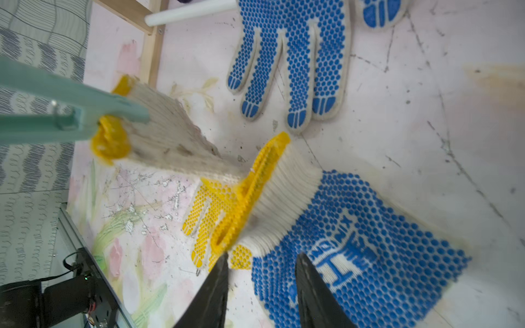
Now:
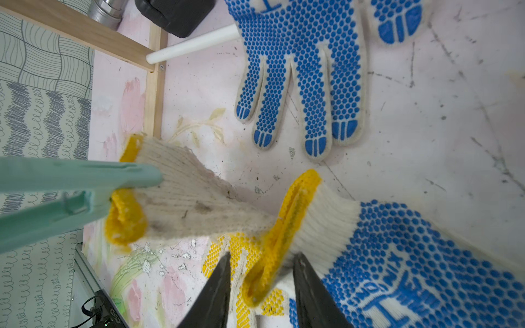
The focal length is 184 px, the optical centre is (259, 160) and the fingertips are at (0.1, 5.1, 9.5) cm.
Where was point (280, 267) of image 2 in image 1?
[250, 214]
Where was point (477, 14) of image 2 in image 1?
[449, 10]
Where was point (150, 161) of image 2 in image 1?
[140, 102]
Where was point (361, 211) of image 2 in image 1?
[322, 177]
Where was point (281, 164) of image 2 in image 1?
[264, 135]
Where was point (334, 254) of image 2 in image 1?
[297, 211]
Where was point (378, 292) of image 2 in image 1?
[330, 249]
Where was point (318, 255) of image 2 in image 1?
[284, 211]
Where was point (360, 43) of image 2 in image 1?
[346, 24]
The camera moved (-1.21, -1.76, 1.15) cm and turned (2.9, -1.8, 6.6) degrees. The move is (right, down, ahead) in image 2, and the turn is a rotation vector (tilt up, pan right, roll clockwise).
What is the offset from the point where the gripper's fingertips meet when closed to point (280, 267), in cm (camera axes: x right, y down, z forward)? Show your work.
Match in image 1: (250, 214)
Lens distortion: small, but non-square pixels can throw off triangulation
Estimated depth ≈ 9.6 cm
Right of the camera ≈ 1.1 cm
Down from the camera ≈ 5.2 cm
From the fingertips = (right, down, depth) - fingertips = (1.1, 5.2, 9.6) - (0.1, 5.1, 9.5) = (1.0, 0.1, 0.1) cm
Between the fingers? yes
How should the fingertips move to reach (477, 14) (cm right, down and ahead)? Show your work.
Match in image 1: (449, 10)
Lens distortion: small
Without the rotation = (449, 10) rotated by (-2.9, 1.8, -6.6) degrees = (435, 0)
Shift in x = 435 - 477 = -42 px
Pixels from centre = 435 - 259 = 176 px
Depth = (focal length × move right - pixels from centre × move ahead) / shift = (184 × (-1.21) - 176 × 1.15) / (-42) = (-222.64 - 202.4) / (-42) = -425.04 / (-42) = 10.1 cm
Right of the camera ≈ 12.0 cm
Down from the camera ≈ -7.5 cm
From the fingertips = (right, down, depth) - fingertips = (12.0, -7.5, 10.1) - (0.1, 5.1, 9.5) = (11.9, -12.6, 0.6) cm
Between the fingers? no
